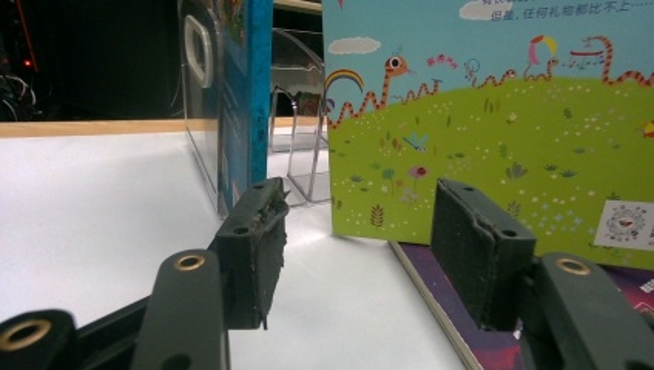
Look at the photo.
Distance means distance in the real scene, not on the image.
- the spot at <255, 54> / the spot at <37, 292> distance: 6.9 inches
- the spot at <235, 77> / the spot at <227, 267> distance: 6.0 inches
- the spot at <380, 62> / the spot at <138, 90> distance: 61.8 inches
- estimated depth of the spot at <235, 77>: 7.9 inches
